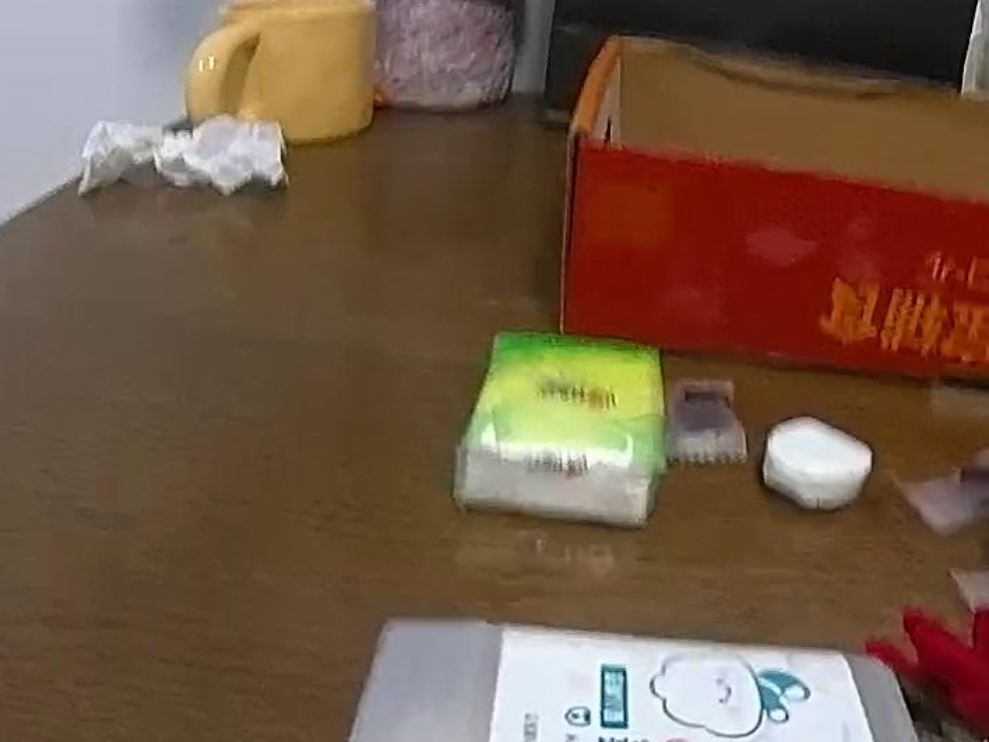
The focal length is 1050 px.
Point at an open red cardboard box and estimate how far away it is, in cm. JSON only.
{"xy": [935, 282], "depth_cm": 33.0}
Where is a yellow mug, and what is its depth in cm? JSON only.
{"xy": [284, 63], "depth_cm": 50.9}
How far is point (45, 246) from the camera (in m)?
0.39
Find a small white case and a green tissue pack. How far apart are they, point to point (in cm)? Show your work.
Small white case: pixel (819, 460), depth ≈ 27.8 cm
Green tissue pack: pixel (566, 421), depth ≈ 26.3 cm
Offset across the image ≈ 6.7 cm
Depth offset = 27.8 - 26.3 = 1.5 cm
Distance = √(offset across the image² + depth offset²) = √(6.7² + 1.5²) = 6.9 cm
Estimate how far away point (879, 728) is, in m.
0.14
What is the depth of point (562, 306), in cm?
34.5
